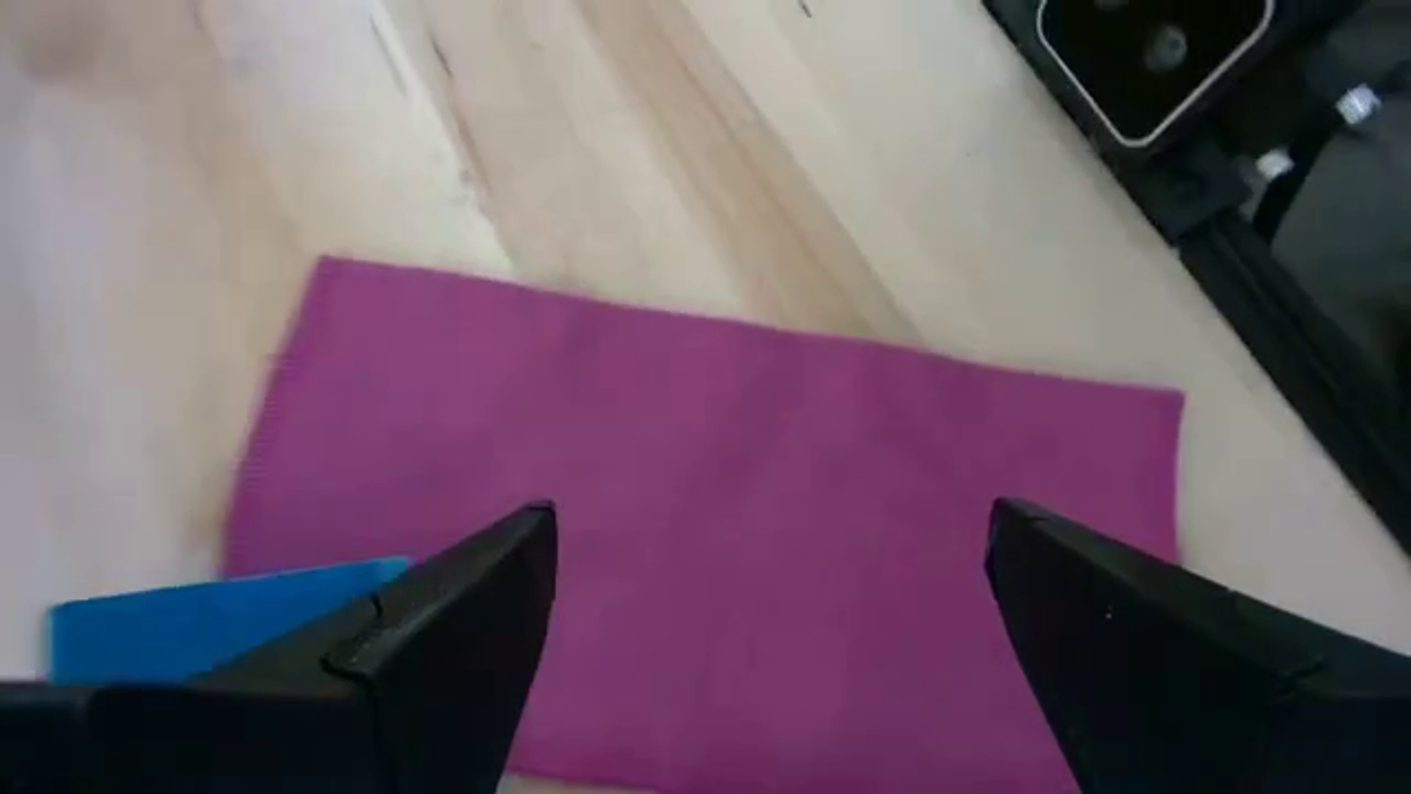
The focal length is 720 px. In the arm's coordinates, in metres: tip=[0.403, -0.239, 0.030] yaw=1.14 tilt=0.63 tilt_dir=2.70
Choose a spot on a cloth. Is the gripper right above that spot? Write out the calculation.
Cloth: pixel (772, 466)
Going straight down, the gripper lands at: (760, 547)
Offset right in the picture ≈ 0.003 m
Offset up in the picture ≈ 0.017 m
Picture right, in the arm's axes = (cos(yaw), sin(yaw)) = (cos(1.14), sin(1.14)) = (0.418, 0.909)
Picture up, in the arm's axes = (-sin(yaw), cos(yaw)) = (-0.909, 0.418)
Move = offset right × picture right + offset up × picture up = 0.003 × (0.418, 0.909) + 0.017 × (-0.909, 0.418) = (-0.014, 0.010) m
Goal = tip + move = (0.403, -0.239) + (-0.014, 0.010) = (0.389, -0.229) m
Length of the move = √((-0.014)² + 0.010²) = 0.017 m
Lined up (within 0.02 m)? 0.017 < 0.02, so yes
